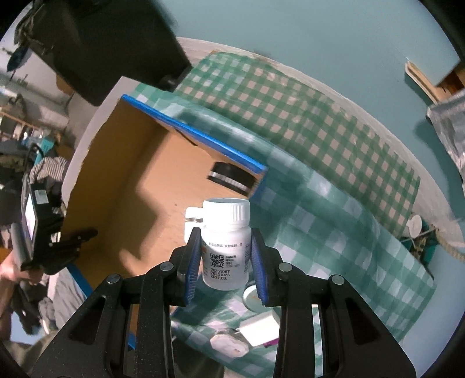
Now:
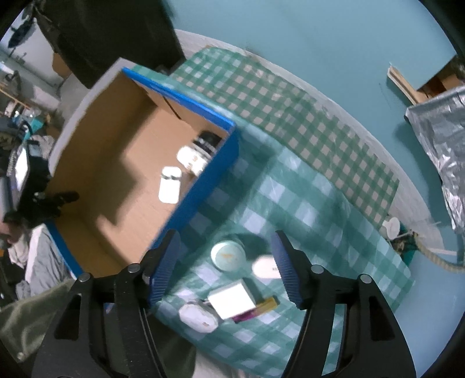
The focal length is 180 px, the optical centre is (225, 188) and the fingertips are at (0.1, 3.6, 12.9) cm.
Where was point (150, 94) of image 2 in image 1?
[158, 121]
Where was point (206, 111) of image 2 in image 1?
[226, 149]
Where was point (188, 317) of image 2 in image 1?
[219, 345]
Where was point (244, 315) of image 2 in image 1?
[274, 341]
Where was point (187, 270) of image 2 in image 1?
[218, 303]
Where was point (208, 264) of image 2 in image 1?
[238, 297]
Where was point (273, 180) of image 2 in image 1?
[304, 210]
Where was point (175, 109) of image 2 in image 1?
[188, 137]
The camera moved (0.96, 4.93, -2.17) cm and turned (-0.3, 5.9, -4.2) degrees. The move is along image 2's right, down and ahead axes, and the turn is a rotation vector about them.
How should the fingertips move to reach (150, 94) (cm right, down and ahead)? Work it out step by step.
Same point in image 1: (158, 121)
Lens distortion: too large to triangulate
Depth by eye ≈ 26.0 cm
Right of the camera ≈ -12.9 cm
Down from the camera ≈ -16.1 cm
Offset = (right, down, depth) - fingertips = (-12.9, -16.1, 26.0) - (0.1, 3.6, 12.9) = (-13.0, -19.7, 13.1) cm
Would the fingertips close on that exact spot? no
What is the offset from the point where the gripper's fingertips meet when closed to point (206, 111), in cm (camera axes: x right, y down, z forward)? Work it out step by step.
Same point in image 1: (226, 149)
Lens distortion: too large to triangulate
Depth by eye ≈ 18.5 cm
Right of the camera ≈ -2.1 cm
Down from the camera ≈ -8.4 cm
Offset = (right, down, depth) - fingertips = (-2.1, -8.4, 18.5) - (0.1, 3.6, 12.9) = (-2.2, -12.0, 5.6) cm
Would the fingertips close on that exact spot? no
